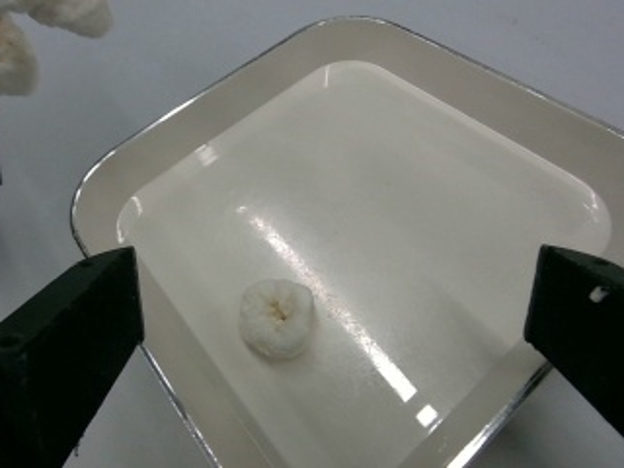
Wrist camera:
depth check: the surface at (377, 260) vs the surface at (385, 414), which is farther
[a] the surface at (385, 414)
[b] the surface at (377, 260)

b

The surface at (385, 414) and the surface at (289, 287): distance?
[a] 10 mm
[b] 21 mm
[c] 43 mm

c

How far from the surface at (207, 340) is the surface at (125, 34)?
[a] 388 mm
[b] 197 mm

b

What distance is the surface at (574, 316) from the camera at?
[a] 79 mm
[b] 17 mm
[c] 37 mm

a

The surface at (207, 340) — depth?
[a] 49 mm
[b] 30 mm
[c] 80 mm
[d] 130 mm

d

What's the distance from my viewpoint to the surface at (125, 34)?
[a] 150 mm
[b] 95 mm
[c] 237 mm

c

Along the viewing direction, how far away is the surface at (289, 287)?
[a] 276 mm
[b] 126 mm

b

